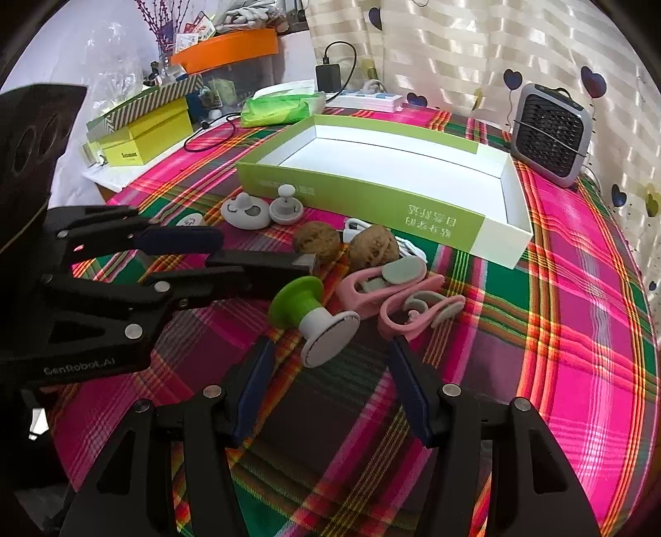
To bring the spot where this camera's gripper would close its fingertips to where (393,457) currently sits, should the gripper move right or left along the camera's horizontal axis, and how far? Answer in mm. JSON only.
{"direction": "right", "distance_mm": 28}

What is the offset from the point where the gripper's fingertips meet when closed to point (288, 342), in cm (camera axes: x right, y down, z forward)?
(-2.3, -0.2, 0.3)

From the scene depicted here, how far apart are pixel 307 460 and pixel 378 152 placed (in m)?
0.288

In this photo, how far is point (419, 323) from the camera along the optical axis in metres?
0.116

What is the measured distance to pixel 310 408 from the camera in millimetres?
110

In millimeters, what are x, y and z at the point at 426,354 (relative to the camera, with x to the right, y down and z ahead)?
(51, 40, 122)

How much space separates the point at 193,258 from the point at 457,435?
0.197 meters

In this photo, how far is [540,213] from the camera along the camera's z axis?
0.623 feet

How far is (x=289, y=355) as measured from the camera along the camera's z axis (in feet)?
0.419

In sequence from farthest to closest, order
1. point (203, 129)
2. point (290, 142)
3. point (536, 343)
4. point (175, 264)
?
1. point (203, 129)
2. point (290, 142)
3. point (175, 264)
4. point (536, 343)

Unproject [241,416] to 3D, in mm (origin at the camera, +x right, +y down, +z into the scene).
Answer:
(-27, 43, 67)

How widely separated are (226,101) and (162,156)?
0.224m

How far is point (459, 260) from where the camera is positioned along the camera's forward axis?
0.159 meters

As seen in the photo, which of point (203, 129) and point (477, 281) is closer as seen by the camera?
point (477, 281)

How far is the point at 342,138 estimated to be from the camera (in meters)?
0.283

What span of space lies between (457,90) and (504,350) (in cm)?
51.2

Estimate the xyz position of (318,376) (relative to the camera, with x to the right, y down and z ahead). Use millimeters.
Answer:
(-5, 49, 119)

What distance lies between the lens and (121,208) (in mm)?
122

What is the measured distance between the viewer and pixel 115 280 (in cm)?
17.3

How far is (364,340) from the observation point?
0.131 meters

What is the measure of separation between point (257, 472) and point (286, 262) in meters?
0.108

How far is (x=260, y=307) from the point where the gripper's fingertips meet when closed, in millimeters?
49

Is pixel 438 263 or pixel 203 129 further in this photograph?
pixel 203 129

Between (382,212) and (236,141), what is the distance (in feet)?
0.956

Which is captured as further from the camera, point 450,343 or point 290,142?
point 290,142

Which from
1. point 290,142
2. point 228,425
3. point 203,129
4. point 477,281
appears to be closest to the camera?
point 228,425

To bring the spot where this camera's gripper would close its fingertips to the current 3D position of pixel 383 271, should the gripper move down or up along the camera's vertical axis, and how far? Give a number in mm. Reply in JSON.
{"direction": "up", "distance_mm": 40}
